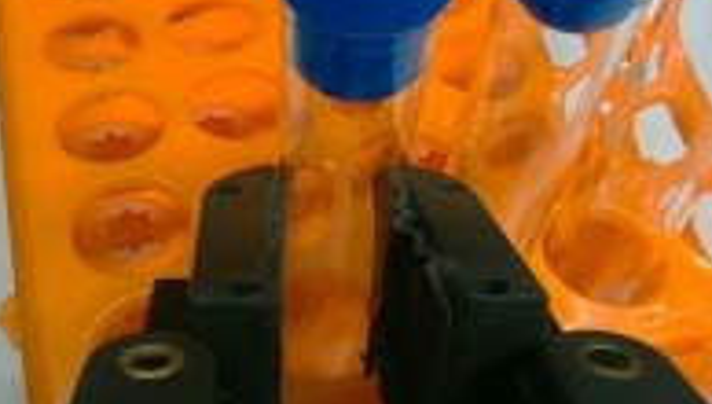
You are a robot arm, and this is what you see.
Of the orange rack at (108, 45) and the blue-capped tube at (361, 45), nearest the camera position is the blue-capped tube.
The spot at pixel (699, 207) is at a depth of 5.0 inches.
The camera is separated from the spot at pixel (614, 38) by 3.1 inches.
Judging by eye, the spot at pixel (64, 218) is 4.7 inches from the camera.
The distance from the camera to the spot at pixel (86, 369) comes out to 2.7 inches.
Checking the spot at pixel (662, 185) against the spot at pixel (361, 196), the one with less depth is the spot at pixel (361, 196).
The spot at pixel (534, 141) lies at roughly 3.2 inches from the camera.
A string stretched from the blue-capped tube at (361, 45) to the spot at pixel (614, 38) would measure 1.2 inches.
